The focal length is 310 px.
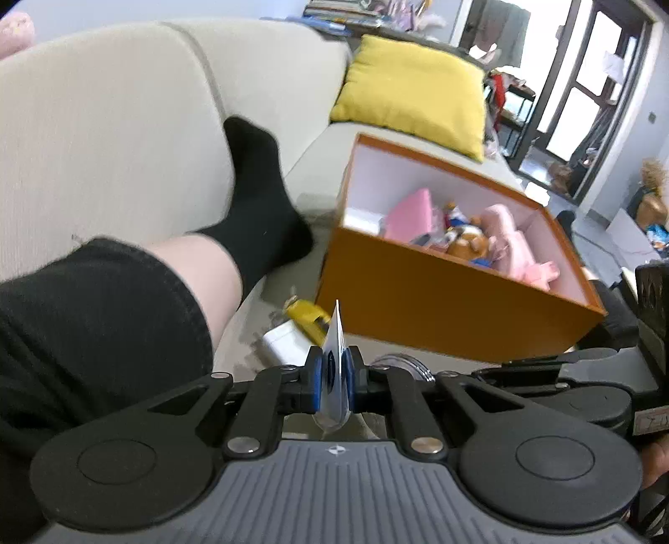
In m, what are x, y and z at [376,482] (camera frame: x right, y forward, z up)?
(0.007, 0.050, -0.038)

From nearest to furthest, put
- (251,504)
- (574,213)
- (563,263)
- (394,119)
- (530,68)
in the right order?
(251,504) < (563,263) < (574,213) < (394,119) < (530,68)

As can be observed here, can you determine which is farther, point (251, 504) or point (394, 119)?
point (394, 119)

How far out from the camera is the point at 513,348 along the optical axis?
0.287 m

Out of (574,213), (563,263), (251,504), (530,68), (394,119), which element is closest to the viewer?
(251,504)

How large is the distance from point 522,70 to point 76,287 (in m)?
3.603

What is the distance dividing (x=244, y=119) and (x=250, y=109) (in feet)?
0.144

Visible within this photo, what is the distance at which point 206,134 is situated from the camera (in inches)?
12.16

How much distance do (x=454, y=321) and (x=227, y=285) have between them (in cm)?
19.9

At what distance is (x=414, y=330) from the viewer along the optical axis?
282 millimetres

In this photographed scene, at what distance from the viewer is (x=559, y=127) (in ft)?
9.151

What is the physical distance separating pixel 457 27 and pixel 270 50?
6.861 feet

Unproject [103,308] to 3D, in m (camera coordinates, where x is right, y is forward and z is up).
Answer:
(-0.120, 0.126, -0.014)

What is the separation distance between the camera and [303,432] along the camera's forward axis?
226 millimetres

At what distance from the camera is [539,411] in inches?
2.46

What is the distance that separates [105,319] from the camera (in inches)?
4.88

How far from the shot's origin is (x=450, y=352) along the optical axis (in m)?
0.300

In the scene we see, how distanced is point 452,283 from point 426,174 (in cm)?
20.6

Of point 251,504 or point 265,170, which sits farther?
point 265,170

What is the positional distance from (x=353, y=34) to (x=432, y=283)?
45.17 inches

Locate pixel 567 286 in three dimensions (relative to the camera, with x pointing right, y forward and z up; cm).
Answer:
(27.7, 30.1, -0.7)

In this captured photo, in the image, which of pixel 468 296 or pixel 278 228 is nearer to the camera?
pixel 468 296

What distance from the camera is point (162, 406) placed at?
7.3 cm
